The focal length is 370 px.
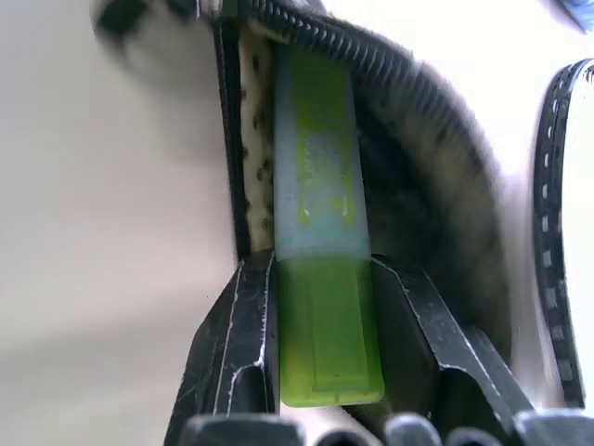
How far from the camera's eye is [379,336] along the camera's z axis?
0.078m

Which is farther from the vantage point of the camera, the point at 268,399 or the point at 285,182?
the point at 285,182

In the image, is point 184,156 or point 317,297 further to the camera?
point 184,156

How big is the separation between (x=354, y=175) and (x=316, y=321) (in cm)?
3.7

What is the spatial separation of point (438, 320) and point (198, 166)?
0.304 ft

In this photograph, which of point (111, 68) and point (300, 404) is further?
point (111, 68)

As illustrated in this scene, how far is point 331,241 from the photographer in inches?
3.35

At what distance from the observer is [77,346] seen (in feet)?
0.347

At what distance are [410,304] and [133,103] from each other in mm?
106

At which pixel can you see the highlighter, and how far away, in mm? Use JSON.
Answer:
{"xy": [317, 186], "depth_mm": 89}

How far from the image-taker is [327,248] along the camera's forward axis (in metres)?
0.084

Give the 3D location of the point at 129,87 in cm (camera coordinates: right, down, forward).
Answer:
(-5.4, -4.5, 12.0)

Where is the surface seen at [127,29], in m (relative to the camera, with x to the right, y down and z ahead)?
(-0.055, -0.064, 0.120)

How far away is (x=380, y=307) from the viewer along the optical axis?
7.9 cm

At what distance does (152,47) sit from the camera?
0.124 m

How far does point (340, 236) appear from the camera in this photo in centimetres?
8.6

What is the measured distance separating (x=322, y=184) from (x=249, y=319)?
39 mm

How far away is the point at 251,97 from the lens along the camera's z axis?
0.100 metres
